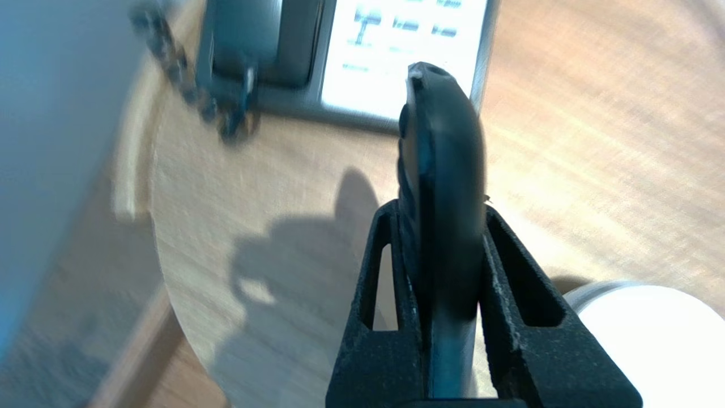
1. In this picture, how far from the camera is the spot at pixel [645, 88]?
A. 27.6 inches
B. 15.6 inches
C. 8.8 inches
C.
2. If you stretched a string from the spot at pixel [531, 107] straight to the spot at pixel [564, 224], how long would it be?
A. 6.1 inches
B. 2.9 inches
B.
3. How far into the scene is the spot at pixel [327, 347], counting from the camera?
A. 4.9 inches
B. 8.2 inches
B.
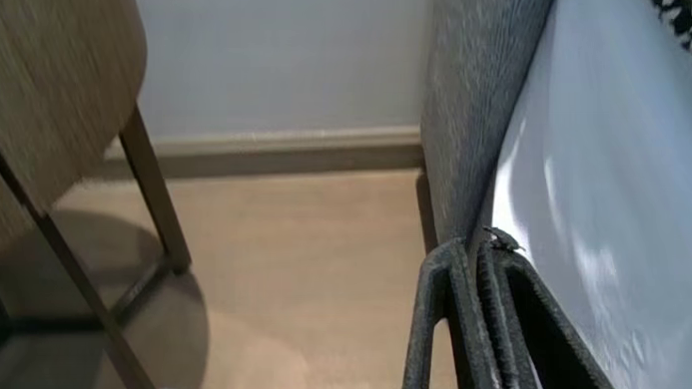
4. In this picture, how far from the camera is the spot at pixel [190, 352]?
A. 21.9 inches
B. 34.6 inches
B.
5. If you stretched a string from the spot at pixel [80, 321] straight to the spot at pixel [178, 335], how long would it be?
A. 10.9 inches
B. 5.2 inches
B.
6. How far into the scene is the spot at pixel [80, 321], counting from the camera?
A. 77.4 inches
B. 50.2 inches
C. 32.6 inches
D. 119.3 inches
C.
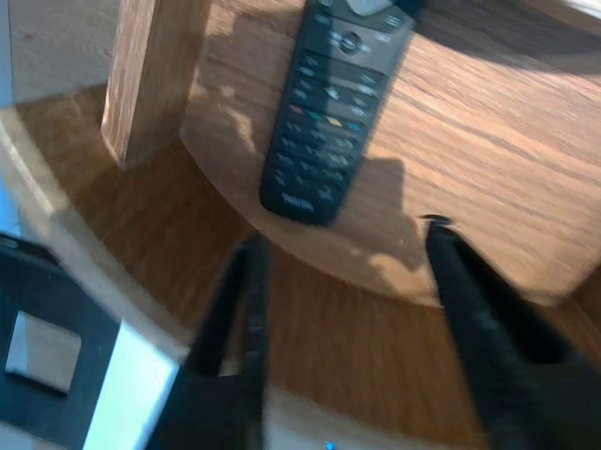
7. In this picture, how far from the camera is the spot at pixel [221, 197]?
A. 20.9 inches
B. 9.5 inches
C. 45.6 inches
B.
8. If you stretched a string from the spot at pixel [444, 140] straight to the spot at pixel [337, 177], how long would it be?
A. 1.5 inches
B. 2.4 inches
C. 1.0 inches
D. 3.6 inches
B.
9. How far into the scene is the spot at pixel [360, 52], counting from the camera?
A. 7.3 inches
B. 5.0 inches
A.
